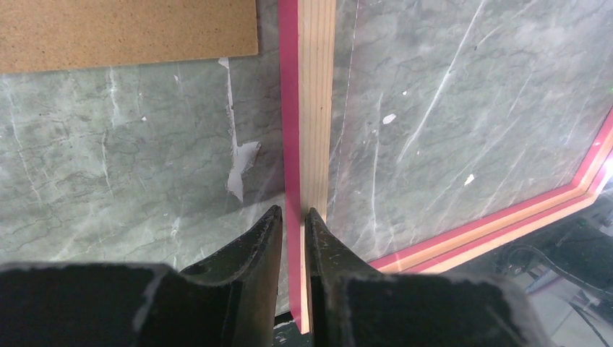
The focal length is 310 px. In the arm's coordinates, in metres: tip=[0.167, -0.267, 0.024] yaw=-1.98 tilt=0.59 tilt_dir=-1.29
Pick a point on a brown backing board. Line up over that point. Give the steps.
Brown backing board: at (66, 34)
Spot straight below the gripper: (282, 198)
Gap right in the image: about -0.067 m
Gap up in the image: about 0.080 m
Image right, in the arm's axes = (cos(yaw), sin(yaw)) = (cos(-1.98), sin(-1.98)) = (-0.398, -0.917)
Image up, in the arm's axes = (-sin(yaw), cos(yaw)) = (0.917, -0.398)
Move = gap right * image right + gap up * image up = -0.067 * (-0.398, -0.917) + 0.080 * (0.917, -0.398) = (0.100, 0.030) m
Target = tip + move = (0.167, -0.267) + (0.100, 0.030) = (0.267, -0.237) m
Length of the move = sqrt(0.100^2 + 0.030^2) = 0.104 m
Lined up before moving (within 0.02 m)? 0.104 >= 0.02, so no
